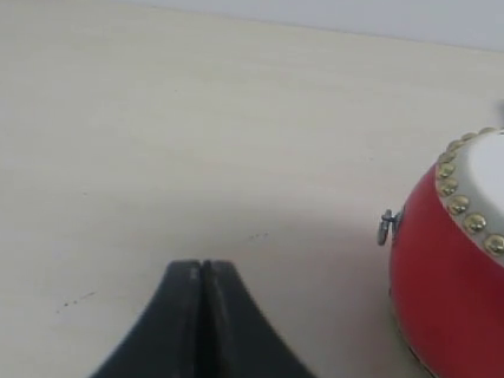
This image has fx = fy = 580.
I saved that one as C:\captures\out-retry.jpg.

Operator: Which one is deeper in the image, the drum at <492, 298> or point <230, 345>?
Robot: Farther: the drum at <492, 298>
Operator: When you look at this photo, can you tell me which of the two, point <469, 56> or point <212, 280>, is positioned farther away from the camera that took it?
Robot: I'd go with point <469, 56>.
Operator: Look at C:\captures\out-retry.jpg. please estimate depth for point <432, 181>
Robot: 11.3 inches from the camera.
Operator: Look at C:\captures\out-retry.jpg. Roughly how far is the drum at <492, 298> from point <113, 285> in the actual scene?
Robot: 7.7 inches or so.
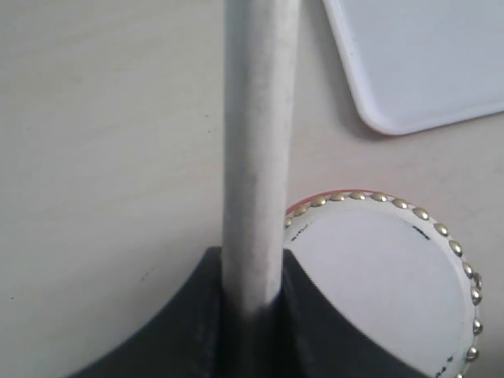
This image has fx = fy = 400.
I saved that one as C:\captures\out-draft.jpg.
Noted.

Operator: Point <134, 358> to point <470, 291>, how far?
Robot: It comes to 6.5 inches.
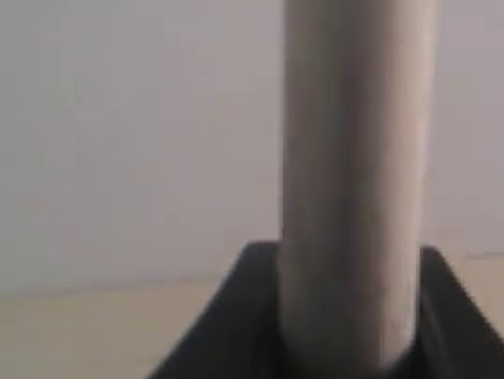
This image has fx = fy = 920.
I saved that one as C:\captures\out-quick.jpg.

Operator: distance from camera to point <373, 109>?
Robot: Approximately 3.0 inches.
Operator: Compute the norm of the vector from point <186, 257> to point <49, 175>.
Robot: They're about 4.4 inches apart.
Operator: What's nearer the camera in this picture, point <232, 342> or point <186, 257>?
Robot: Point <232, 342> is closer.
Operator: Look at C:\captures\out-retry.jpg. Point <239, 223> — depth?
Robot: That's 15.2 inches.
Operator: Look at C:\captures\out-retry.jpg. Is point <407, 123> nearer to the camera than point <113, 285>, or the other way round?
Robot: The closer one is point <113, 285>.
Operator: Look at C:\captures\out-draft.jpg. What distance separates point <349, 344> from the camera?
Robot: Roughly 2.8 inches from the viewpoint.
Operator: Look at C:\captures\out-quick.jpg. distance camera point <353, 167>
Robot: It's about 3.1 inches away.
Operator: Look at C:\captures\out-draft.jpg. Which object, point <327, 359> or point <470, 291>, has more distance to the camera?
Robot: Point <470, 291>.
